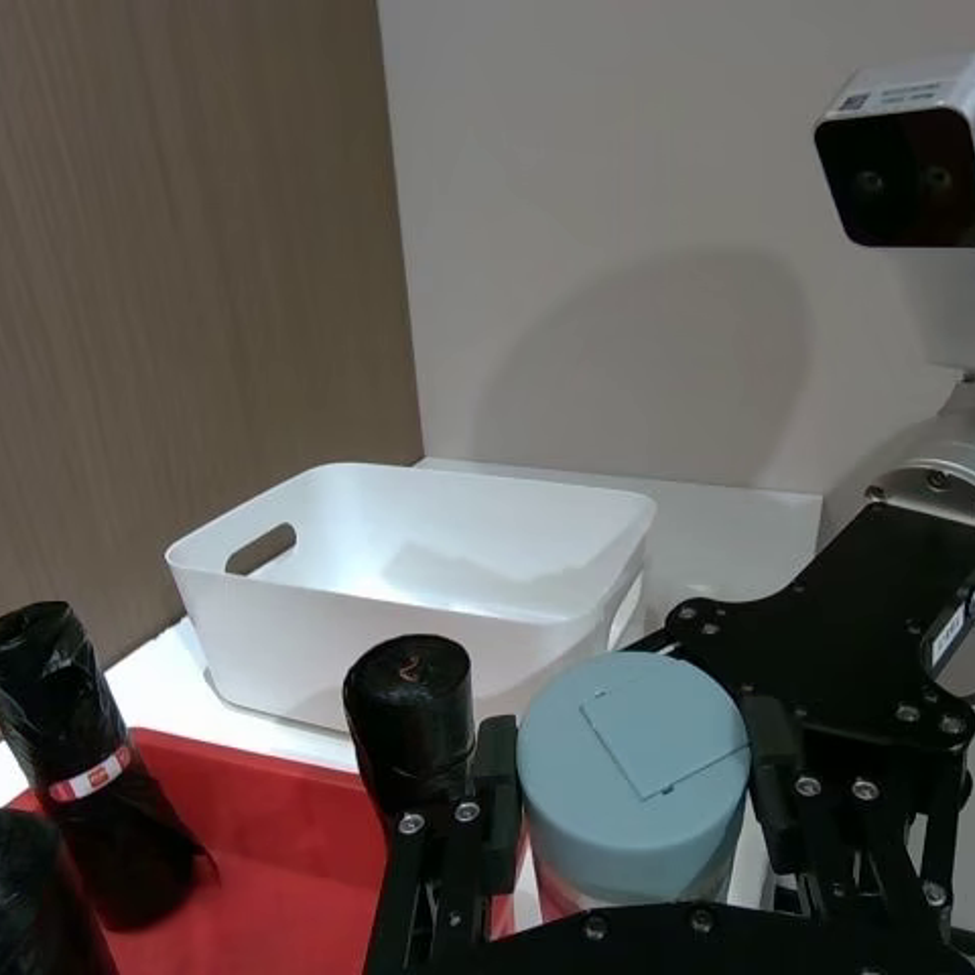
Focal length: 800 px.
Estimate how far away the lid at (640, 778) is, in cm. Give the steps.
True size ~ 4.6 cm
Opposite edges: (522, 785), (747, 772)
Apparent size = sqrt((747 - 522)**2 + (785 - 772)**2) = 225 px
Distance from the camera = focal length * true size / apparent size = 800 * 4.6 / 225 = 16.4 cm
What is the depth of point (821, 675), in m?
0.20
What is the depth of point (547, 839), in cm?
16.2
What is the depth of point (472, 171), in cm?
85.4
